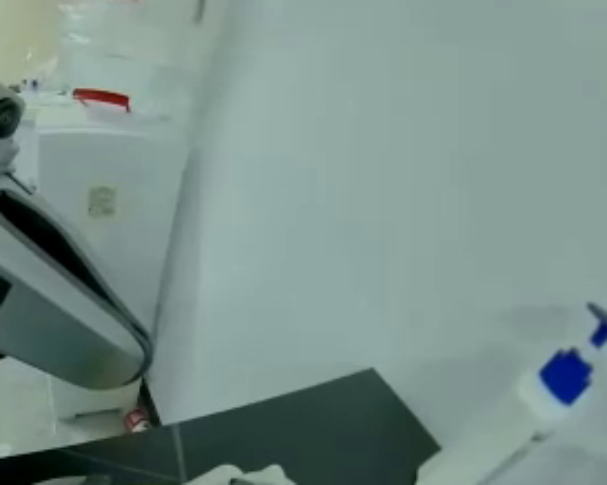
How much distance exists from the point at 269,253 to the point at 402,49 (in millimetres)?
289

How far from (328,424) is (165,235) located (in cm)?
55.1

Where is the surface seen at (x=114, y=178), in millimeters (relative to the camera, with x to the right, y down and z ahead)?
(-328, -132, 548)

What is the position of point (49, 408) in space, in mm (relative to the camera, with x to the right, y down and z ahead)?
(-763, 509, 743)

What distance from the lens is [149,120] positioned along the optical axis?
23.55 inches

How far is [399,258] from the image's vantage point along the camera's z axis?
341 millimetres

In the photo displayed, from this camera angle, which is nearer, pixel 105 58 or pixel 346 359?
pixel 346 359

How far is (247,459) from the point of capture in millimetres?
189

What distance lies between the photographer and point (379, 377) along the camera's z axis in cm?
32.7

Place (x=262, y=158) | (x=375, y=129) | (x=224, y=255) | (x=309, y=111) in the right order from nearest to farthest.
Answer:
(x=375, y=129) → (x=309, y=111) → (x=262, y=158) → (x=224, y=255)

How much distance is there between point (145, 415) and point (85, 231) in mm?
668

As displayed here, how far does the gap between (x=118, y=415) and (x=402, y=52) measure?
1126 mm

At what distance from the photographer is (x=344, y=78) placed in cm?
39.0

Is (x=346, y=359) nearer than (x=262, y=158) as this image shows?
Yes

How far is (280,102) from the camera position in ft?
1.531

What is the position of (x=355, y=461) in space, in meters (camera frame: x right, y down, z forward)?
(0.049, 0.156, 0.226)

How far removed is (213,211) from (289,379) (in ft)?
1.049

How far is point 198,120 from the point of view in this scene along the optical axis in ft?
2.065

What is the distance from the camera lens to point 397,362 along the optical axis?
331 mm

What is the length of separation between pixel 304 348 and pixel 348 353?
71 millimetres

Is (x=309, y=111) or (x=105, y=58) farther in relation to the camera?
(x=105, y=58)

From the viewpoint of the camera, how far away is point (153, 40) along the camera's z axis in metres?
0.539

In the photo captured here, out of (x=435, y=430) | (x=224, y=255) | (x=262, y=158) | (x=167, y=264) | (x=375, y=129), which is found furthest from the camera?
(x=167, y=264)
